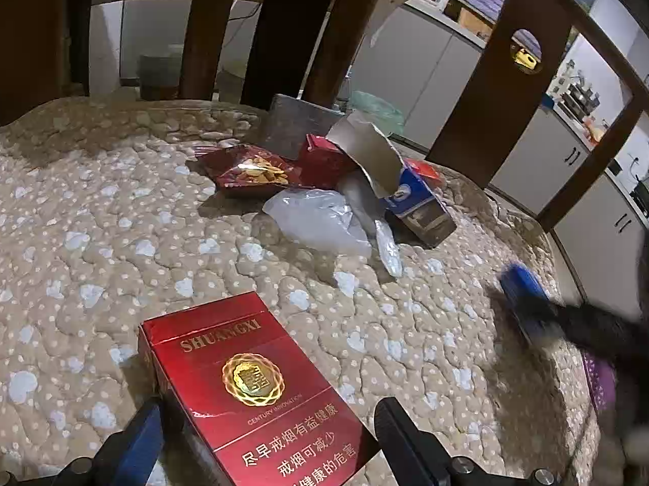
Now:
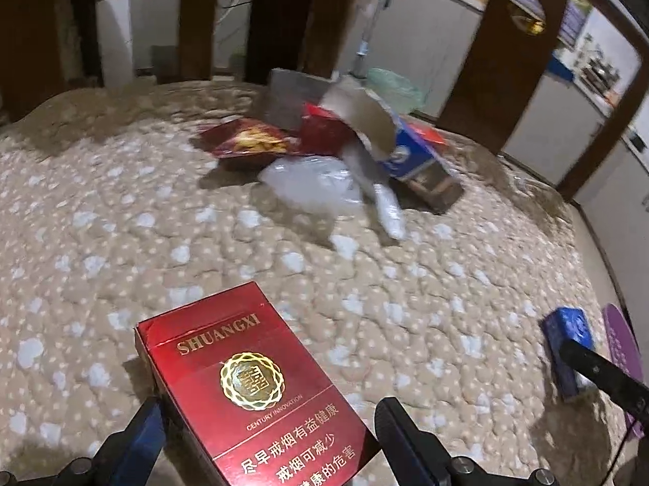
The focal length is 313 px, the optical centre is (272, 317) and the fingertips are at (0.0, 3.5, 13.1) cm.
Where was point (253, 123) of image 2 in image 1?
[257, 150]
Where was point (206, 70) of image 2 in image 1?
[209, 88]
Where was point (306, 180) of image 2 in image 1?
[311, 215]
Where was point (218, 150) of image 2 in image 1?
[223, 178]
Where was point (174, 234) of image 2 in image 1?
[177, 265]
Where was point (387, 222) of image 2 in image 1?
[387, 259]
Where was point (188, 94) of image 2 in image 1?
[189, 113]
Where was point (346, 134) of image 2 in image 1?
[348, 167]
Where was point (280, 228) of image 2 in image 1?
[284, 263]
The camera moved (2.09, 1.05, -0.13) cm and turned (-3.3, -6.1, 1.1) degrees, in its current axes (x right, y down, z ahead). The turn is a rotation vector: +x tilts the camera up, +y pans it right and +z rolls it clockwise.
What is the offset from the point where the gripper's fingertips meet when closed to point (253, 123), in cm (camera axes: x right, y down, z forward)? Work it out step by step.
In image 1: (257, 150)
Lens distortion: noticeable, but triangulation still works here
With the camera's turn undone = (257, 150) rotated by (3.3, 6.1, -1.1) degrees = (287, 126)
Parallax in x = 287 − 253 = 34 px
Pixels from centre = 287 − 272 = 15 px
Depth = (focal length × move right − pixels from centre × move ahead) / parallax = (313 × 2.09 − 15 × (-0.13)) / 34 = (654.17 − (-1.95)) / 34 = 656.12 / 34 = 19.3 cm
Right of the camera ≈ -1.4 cm
Down from the camera ≈ -14.0 cm
From the fingertips = (right, down, depth) − fingertips = (-1.4, -14.0, 19.3) − (0.0, 3.5, 13.1) = (-1.4, -17.5, 6.2) cm
Between the fingers? no
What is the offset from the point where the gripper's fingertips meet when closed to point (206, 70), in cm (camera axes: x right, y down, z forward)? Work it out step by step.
In image 1: (209, 88)
Lens distortion: too large to triangulate
Depth by eye ≈ 20.4 cm
Right of the camera ≈ -5.7 cm
Down from the camera ≈ -21.5 cm
From the fingertips = (right, down, depth) − fingertips = (-5.7, -21.5, 20.4) − (0.0, 3.5, 13.1) = (-5.7, -25.0, 7.3) cm
Between the fingers? no
